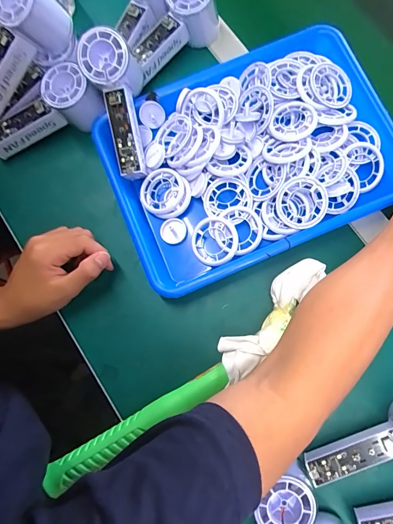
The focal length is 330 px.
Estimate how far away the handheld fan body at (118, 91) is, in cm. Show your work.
Opposite edges: (87, 30), (145, 176)
Physical span: about 18.6 cm
Span in pixels = sqrt((145 - 87)^2 + (176 - 30)^2) = 157 px
Distance = focal length * physical span / span in pixels = 330 * 18.6 / 157 = 39.1 cm
